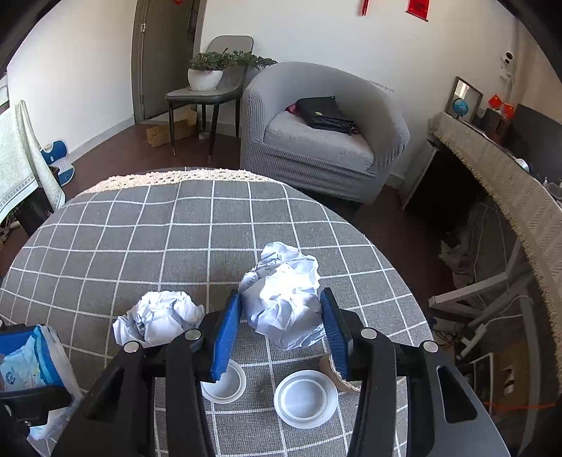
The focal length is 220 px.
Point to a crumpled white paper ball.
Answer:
(285, 302)

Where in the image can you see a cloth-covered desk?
(509, 182)

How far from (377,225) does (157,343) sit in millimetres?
1157

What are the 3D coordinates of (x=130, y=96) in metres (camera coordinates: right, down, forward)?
(-1.533, -1.444, 1.445)

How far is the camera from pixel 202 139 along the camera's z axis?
4.783ft

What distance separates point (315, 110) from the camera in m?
0.954

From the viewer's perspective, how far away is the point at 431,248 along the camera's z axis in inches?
41.12

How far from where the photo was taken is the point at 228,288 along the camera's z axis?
0.523 feet

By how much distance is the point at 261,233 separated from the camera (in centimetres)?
20.3

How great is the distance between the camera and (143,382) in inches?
1.99

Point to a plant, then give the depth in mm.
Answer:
(210, 66), 845 mm

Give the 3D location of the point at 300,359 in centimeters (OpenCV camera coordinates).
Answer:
(1.4, 8.4, 13.1)

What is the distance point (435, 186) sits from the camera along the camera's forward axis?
3.420 ft

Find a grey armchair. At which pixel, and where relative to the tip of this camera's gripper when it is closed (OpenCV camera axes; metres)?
[323, 140], offset (0.177, -0.437, 0.690)

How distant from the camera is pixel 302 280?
120 mm

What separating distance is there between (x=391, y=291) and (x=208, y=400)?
17.7cm

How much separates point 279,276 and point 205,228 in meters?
0.110

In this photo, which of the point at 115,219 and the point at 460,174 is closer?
the point at 115,219

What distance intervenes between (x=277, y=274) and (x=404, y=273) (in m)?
0.976

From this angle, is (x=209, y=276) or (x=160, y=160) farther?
(x=160, y=160)

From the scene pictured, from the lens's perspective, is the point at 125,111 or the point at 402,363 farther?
the point at 125,111
